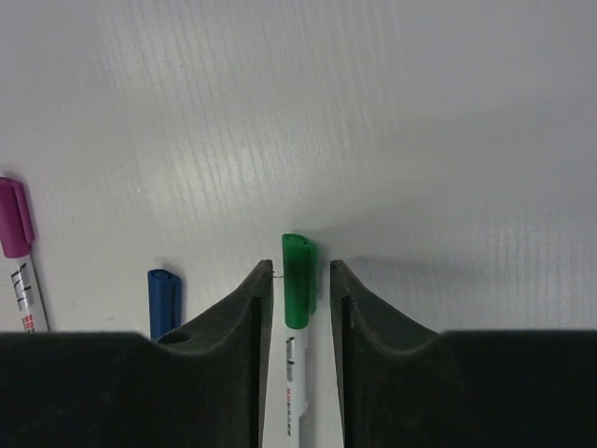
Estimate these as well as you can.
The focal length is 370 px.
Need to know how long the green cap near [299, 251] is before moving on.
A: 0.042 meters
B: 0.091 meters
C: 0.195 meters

A

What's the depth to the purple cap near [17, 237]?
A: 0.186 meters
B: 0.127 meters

A

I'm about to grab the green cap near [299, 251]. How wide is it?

0.014 meters

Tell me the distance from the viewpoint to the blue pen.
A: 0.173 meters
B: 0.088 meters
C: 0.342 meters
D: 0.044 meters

A

